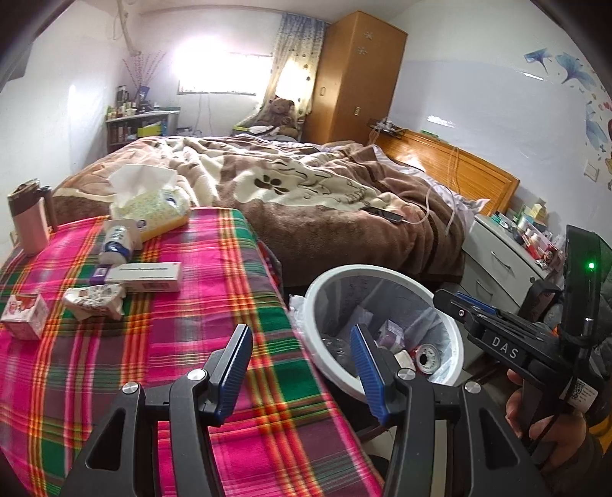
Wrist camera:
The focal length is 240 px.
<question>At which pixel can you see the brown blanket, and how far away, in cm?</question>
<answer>(325, 199), 78.0 cm</answer>
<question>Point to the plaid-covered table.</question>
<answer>(183, 344)</answer>
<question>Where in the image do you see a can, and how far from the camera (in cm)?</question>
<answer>(428, 357), 29.9 cm</answer>
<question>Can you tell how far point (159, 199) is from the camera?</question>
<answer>32.5 cm</answer>
